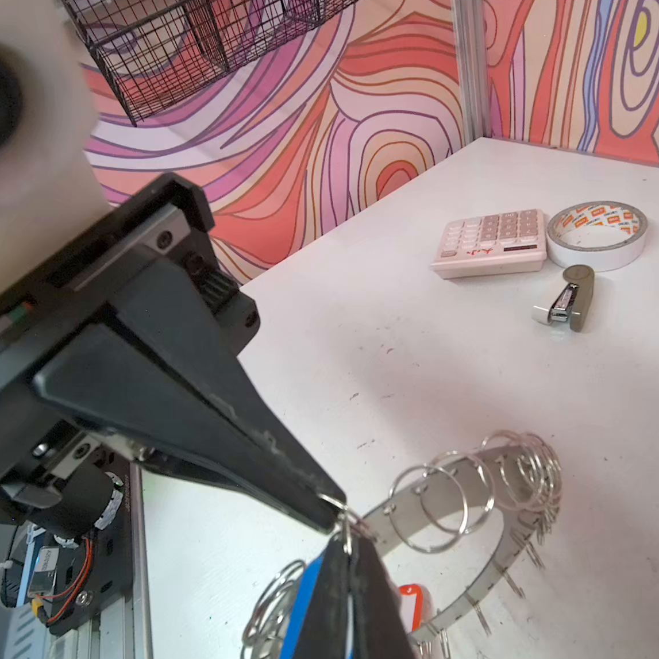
I'm trying to tell which is farther from the camera, the tape roll or the small stapler. -> The tape roll.
Guess the length of the small stapler. -> About 2.3 in.
